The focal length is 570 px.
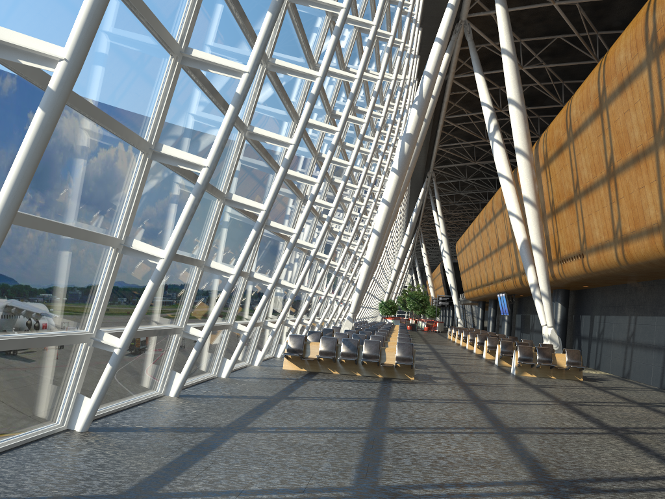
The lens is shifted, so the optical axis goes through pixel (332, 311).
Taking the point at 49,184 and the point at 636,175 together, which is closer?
the point at 49,184

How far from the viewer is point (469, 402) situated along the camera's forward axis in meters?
10.8

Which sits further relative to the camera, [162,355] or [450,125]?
[450,125]

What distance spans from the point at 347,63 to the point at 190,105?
8350 millimetres

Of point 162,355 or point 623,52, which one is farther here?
point 623,52

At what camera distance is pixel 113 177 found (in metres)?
6.02

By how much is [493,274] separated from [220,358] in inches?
960

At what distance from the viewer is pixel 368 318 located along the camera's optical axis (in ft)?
188

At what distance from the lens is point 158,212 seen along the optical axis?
7.26 metres

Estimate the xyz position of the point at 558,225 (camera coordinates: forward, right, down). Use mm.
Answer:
(19105, 7530, -2865)

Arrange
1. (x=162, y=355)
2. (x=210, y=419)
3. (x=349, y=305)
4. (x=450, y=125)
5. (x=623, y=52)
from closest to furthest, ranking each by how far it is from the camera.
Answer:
(x=210, y=419), (x=162, y=355), (x=623, y=52), (x=349, y=305), (x=450, y=125)

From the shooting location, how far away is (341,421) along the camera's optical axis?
320 inches

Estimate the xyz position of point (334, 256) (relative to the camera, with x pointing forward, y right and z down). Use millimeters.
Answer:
(23531, 93, -2275)

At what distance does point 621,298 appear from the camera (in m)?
18.9

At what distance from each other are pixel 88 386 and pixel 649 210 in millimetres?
11627

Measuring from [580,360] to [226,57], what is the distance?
13.2m

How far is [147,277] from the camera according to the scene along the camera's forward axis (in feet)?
24.7

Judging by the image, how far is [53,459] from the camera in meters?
5.38

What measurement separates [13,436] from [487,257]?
31.4m

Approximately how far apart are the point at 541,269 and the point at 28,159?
19.4 metres

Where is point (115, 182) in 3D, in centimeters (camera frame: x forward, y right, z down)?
(609, -230, -138)

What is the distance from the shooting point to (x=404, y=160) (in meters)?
20.3

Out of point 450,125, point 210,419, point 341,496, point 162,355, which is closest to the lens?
point 341,496
